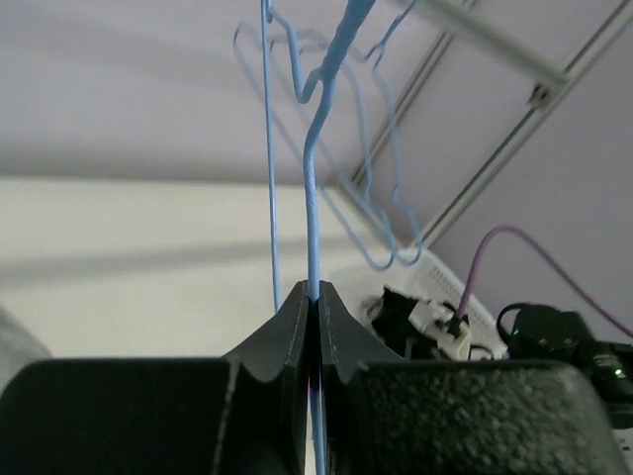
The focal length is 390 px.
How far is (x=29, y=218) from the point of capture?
0.58 m

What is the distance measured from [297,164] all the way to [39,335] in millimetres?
679

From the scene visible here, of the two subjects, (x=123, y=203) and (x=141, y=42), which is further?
(x=123, y=203)

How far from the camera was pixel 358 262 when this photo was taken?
2.915ft

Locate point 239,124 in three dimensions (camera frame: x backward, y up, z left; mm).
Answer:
(-816, 252, 166)

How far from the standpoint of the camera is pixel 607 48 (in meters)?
0.68

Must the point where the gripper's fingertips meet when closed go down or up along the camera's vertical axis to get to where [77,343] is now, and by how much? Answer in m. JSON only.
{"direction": "down", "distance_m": 0.108}

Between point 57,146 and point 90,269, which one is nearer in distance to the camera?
point 90,269

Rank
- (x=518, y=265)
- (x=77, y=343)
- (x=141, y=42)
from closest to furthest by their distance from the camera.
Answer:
(x=77, y=343) < (x=141, y=42) < (x=518, y=265)

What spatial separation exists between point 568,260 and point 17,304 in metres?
0.92

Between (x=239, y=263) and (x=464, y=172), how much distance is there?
57.1 centimetres

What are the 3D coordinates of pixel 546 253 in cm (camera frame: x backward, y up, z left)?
(-78.5, -2.1, -46.4)

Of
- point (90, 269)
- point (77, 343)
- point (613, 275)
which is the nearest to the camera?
point (77, 343)

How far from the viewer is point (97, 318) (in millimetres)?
516

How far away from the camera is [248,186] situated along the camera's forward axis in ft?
2.98

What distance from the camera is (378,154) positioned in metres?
1.10

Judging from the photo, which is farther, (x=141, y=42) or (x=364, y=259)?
(x=364, y=259)

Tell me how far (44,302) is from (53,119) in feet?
1.01

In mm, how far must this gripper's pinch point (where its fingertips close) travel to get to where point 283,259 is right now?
633

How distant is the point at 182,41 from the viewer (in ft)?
2.09

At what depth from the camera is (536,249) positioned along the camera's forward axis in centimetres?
80.1

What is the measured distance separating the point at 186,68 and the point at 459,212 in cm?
62.0

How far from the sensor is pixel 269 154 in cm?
86.8

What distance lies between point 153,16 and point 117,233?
342 mm

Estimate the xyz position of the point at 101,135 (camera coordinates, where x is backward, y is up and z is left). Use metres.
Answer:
(-0.676, 0.191, 0.382)

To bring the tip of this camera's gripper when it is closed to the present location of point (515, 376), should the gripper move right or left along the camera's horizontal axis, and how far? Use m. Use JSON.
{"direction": "right", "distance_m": 0.018}

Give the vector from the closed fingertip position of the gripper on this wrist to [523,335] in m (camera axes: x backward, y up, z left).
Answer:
(-0.229, -0.073, -0.203)
